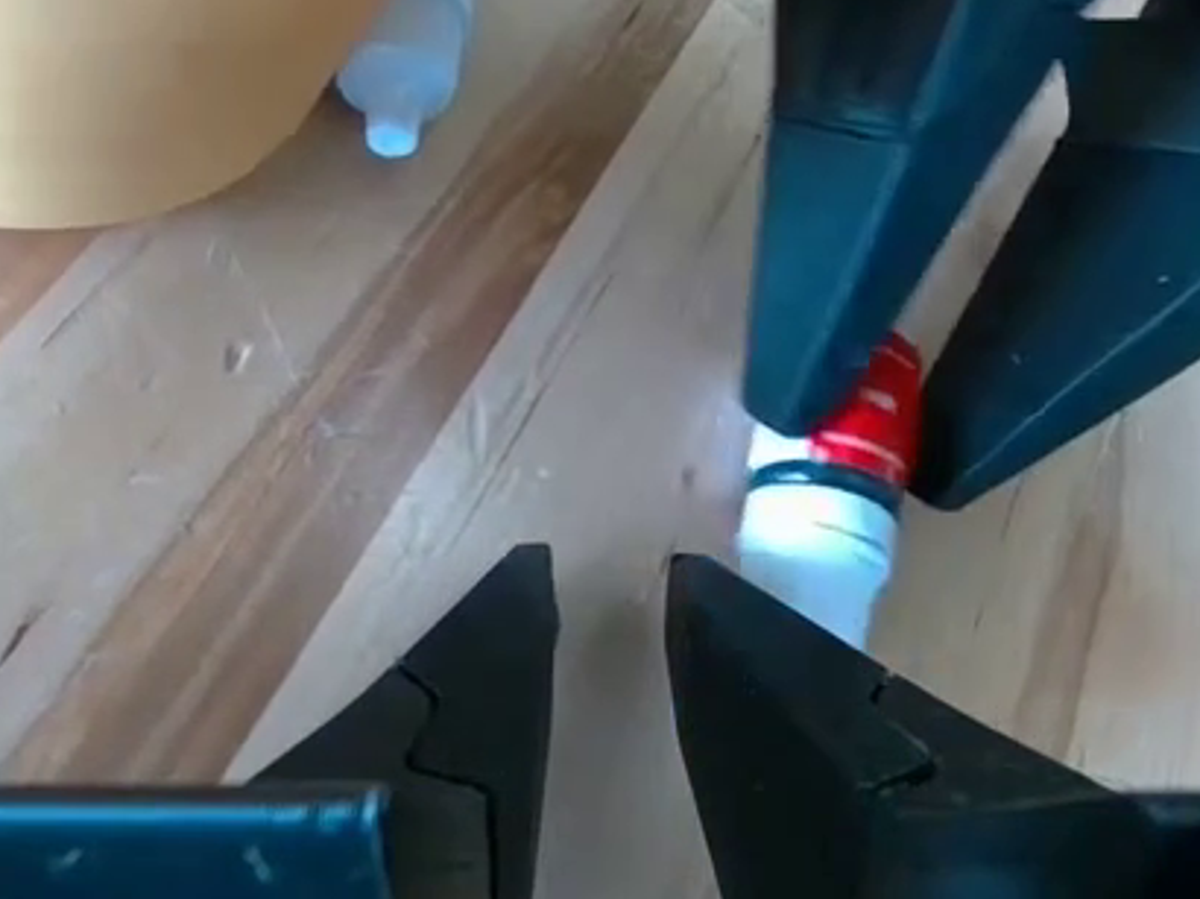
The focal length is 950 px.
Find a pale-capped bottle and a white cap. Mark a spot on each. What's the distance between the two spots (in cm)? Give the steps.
Pale-capped bottle: pixel (402, 71), depth ≈ 11.1 cm
White cap: pixel (809, 554), depth ≈ 10.7 cm
Offset in the image plane ≈ 7.3 cm
Depth offset = 11.1 - 10.7 = 0.4 cm
Total distance = √(offset in the image plane² + depth offset²) = √(7.3² + 0.4²) = 7.3 cm
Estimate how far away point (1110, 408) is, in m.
0.111
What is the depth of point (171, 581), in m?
0.096
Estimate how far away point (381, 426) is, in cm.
10.9
